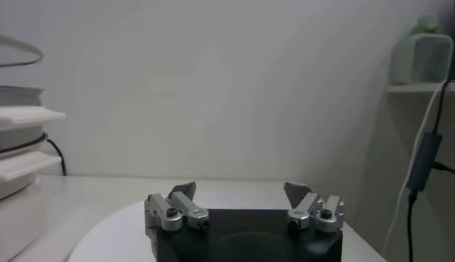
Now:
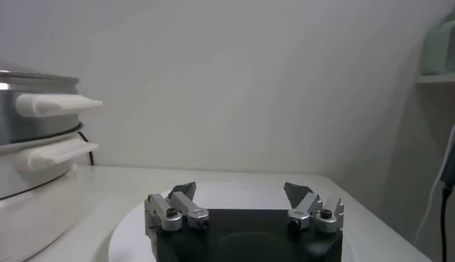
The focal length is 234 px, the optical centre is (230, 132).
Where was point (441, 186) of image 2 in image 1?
[407, 193]
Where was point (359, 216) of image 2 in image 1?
hidden
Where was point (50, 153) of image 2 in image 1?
[2, 169]
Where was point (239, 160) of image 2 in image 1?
[216, 168]
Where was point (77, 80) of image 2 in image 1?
[41, 90]
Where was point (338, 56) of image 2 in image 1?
[312, 66]
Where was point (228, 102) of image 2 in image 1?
[205, 110]
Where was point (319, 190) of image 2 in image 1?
hidden
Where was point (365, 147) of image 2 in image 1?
[339, 154]
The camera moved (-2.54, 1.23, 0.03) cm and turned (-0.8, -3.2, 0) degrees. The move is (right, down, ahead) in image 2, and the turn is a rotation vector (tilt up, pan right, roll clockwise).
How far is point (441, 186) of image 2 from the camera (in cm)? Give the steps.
In image 1: (407, 193)
Lens distortion: small
Without the rotation = (407, 193) rotated by (0.8, 3.2, 0) degrees = (428, 192)
Disparity in x = 428 - 441 = -13 px
Pixels from centre = 428 - 230 = 198 px
Depth = (focal length × move right - pixels from centre × move ahead) / disparity = (234 × (-2.54) - 198 × 0.03) / (-13) = (-594.36 - 5.94) / (-13) = -600.3 / (-13) = 46.2 cm
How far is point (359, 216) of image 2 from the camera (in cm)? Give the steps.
In image 1: hidden, so can't triangulate
Estimated depth ≈ 42.9 cm
